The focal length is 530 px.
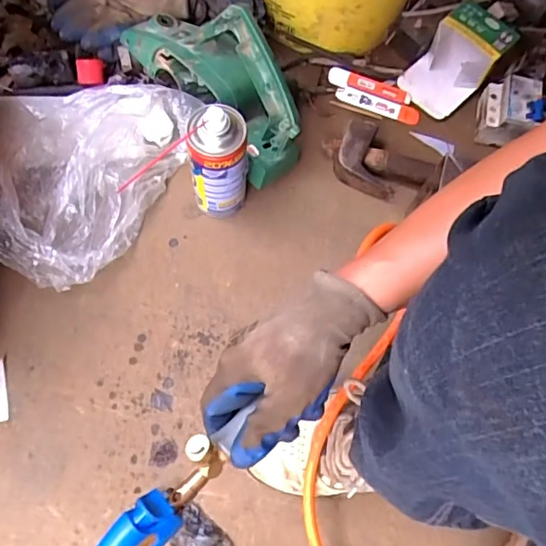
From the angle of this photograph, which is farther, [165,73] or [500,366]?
[165,73]

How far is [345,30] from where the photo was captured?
713 mm

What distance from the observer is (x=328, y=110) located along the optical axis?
2.448 feet

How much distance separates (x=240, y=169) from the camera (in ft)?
1.894

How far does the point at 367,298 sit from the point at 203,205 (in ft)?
1.116

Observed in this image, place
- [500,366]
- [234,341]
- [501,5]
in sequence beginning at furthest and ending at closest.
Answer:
[501,5], [234,341], [500,366]

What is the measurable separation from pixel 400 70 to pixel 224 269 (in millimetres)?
403

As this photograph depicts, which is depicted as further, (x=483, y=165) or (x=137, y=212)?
(x=137, y=212)

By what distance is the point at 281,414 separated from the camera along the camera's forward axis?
1.163 feet

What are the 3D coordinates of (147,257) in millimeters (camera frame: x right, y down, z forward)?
(-158, -20, 659)

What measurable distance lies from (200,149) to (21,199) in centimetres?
26.1

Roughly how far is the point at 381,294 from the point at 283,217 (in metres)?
0.328

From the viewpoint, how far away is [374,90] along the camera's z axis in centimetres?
75.6

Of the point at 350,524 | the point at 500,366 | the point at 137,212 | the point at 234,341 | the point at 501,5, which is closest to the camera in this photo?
the point at 500,366

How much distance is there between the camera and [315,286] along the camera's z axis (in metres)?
0.383

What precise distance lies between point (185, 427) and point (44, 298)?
232 millimetres

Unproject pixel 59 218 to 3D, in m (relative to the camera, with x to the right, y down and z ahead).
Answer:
(-0.251, -0.065, 0.612)

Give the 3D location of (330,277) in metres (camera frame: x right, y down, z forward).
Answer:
(0.041, 0.003, 0.375)

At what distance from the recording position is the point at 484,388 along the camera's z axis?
0.463 feet

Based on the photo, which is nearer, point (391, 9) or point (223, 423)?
point (223, 423)

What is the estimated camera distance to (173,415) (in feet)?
1.975

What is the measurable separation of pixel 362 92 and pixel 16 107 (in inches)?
19.07

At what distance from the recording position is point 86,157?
606 millimetres
